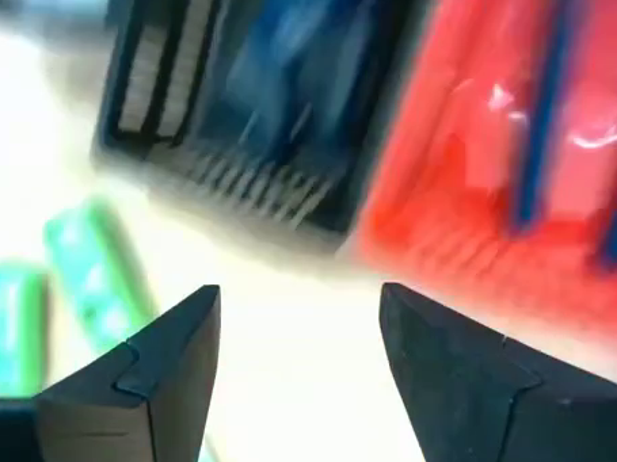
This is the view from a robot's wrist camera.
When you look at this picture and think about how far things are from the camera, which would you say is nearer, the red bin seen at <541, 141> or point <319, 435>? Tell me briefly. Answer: The nearer one is the red bin seen at <541, 141>.
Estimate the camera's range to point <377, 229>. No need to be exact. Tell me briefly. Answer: It's roughly 158 mm from the lens.
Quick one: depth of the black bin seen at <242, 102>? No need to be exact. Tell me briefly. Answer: Depth: 199 mm.
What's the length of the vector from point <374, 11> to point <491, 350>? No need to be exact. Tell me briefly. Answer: They're about 155 mm apart.
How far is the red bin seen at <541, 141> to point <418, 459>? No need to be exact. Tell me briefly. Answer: 157 mm
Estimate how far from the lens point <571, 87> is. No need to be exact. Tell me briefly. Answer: Estimated at 180 mm.
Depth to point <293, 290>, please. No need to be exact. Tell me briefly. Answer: Maybe 224 mm.
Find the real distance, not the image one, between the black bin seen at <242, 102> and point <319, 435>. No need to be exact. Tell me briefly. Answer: It comes to 173 mm.
